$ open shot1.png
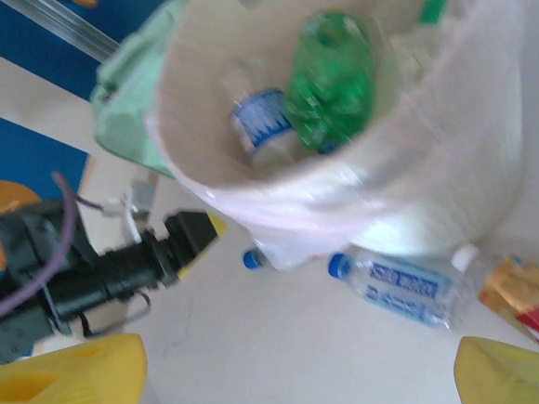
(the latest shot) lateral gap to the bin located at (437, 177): 7.6 centimeters to the right
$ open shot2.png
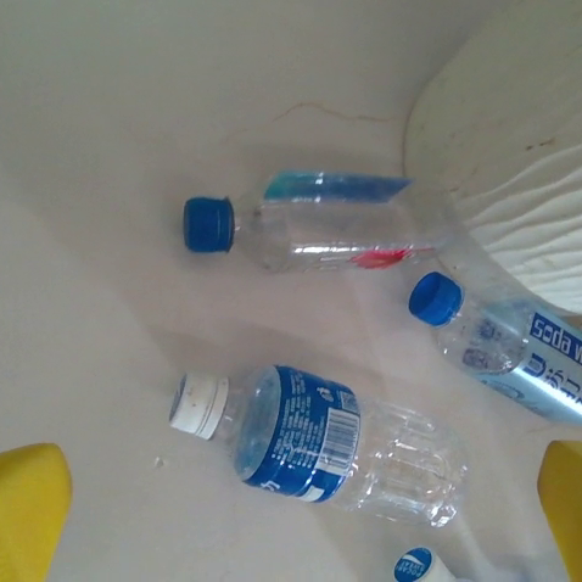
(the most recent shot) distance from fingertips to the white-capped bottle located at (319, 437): 14.0 centimeters
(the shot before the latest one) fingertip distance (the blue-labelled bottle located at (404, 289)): 30.8 centimeters
